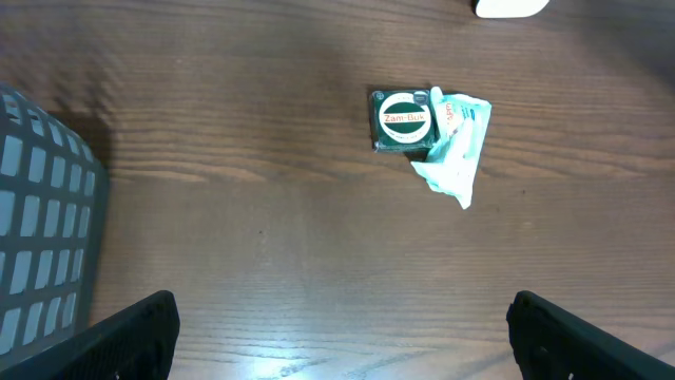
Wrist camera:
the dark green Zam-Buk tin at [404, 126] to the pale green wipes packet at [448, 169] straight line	6.4 cm
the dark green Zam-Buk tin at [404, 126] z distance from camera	36.1 cm
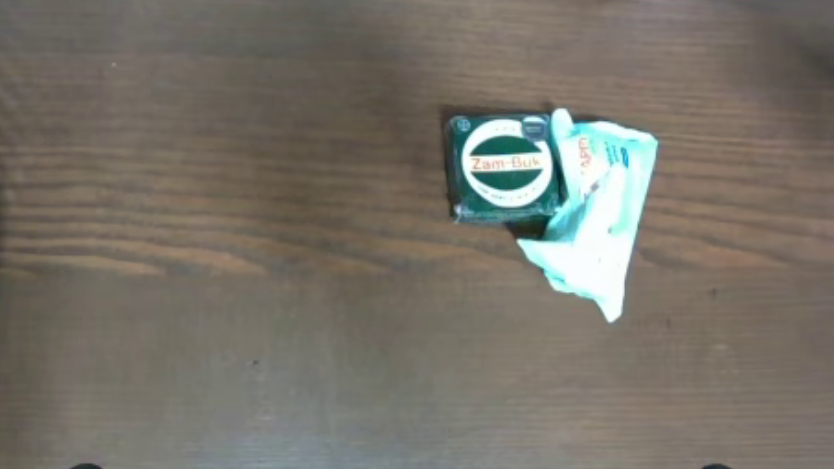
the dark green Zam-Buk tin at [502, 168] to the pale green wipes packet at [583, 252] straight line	7.0 cm
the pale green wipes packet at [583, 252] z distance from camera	34.6 cm
